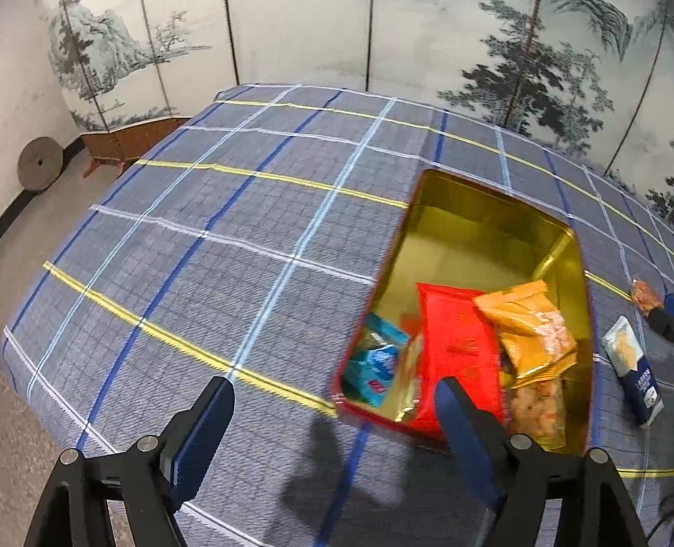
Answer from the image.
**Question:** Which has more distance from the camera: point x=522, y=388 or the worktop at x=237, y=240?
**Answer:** worktop at x=237, y=240

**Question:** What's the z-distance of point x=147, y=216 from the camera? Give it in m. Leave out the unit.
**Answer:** 0.307

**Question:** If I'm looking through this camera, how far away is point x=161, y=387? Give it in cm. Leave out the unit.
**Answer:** 19.3

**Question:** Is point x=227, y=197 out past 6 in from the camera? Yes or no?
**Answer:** Yes.

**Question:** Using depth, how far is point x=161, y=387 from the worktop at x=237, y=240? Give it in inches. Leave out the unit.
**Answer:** 6.0

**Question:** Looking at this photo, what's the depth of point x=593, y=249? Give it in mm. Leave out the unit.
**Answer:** 295

